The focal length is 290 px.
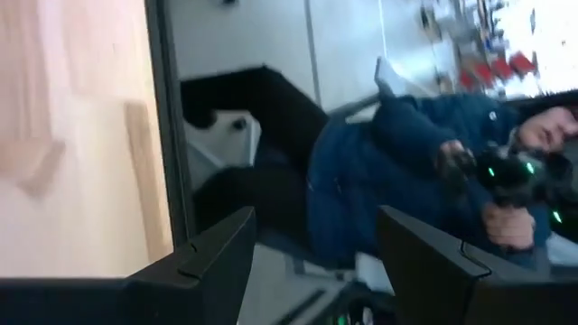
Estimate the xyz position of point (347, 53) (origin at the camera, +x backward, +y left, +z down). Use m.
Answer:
(-1.961, -0.374, -0.750)

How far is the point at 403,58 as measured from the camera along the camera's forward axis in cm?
266.5

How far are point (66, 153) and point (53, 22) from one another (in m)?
0.07

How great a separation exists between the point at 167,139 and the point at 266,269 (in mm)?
1059

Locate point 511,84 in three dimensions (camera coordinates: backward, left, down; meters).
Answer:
(-2.879, -2.191, -0.805)

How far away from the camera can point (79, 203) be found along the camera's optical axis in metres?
0.16

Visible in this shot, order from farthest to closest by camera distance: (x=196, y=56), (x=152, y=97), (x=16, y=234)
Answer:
(x=196, y=56) → (x=152, y=97) → (x=16, y=234)

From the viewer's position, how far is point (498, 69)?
9.673 feet

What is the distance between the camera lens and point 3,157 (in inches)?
5.54

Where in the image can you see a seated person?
[407,162]

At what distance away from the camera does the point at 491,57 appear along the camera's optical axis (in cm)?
295.4

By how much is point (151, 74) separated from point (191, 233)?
117 millimetres

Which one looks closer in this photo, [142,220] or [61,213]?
[61,213]

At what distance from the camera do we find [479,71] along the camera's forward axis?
9.931 ft

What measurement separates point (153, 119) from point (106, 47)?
51mm

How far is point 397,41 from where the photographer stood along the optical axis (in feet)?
8.53

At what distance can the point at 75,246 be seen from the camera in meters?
0.16

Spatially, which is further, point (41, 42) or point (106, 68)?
point (106, 68)
